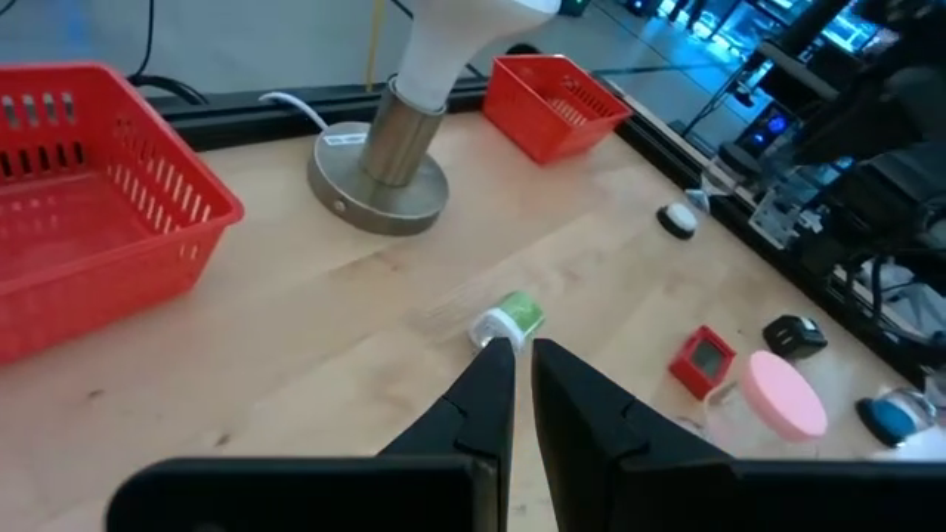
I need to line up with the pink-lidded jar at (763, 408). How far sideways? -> Right: 11.8 cm
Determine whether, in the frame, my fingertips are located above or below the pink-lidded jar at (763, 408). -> Above
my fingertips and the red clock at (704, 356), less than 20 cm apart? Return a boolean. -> False
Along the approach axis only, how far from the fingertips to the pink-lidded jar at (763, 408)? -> 8.3 cm
